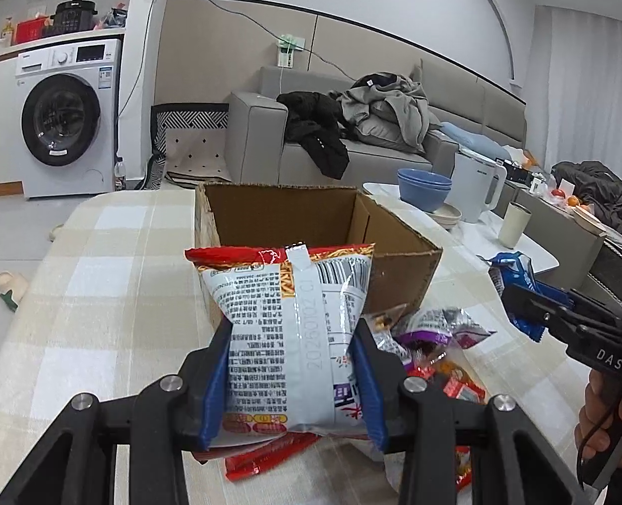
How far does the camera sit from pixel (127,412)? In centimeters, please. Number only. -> 6.5
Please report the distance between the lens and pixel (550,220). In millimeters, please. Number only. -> 1333
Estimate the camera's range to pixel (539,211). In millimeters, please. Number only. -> 1400
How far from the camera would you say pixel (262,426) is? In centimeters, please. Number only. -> 9.3
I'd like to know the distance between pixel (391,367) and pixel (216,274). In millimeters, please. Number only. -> 75
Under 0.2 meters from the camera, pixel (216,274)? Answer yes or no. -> Yes
